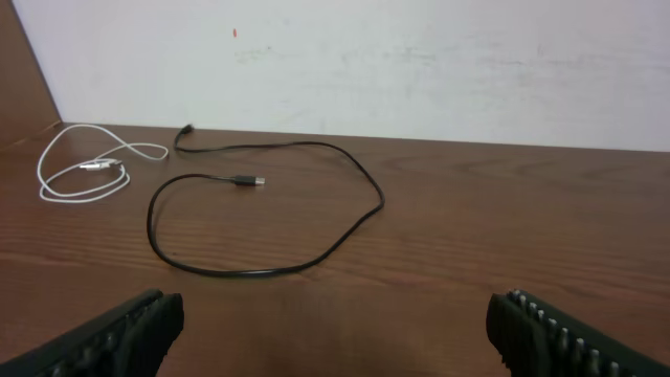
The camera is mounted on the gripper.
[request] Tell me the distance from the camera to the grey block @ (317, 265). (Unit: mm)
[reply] grey block not visible
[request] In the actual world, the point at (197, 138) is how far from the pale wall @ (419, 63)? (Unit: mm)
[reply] 394
